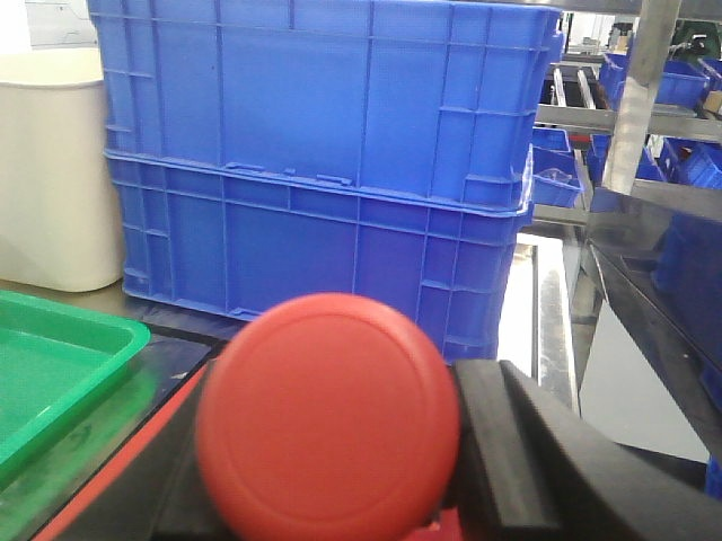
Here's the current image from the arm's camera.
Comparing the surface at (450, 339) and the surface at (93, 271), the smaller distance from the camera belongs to the surface at (450, 339).
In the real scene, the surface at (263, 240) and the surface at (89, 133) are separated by 20 cm, point to point.
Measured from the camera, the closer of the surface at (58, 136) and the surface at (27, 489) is the surface at (27, 489).
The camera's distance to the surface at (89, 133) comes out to 56 cm.
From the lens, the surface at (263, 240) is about 55 cm away.
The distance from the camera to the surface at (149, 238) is 59 cm.
